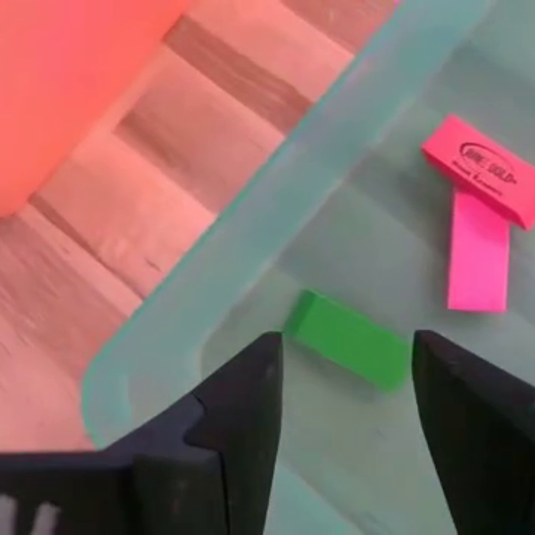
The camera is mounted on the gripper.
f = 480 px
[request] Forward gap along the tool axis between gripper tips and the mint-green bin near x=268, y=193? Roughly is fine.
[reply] About 10 cm.
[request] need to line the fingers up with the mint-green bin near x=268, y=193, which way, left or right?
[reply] Left.
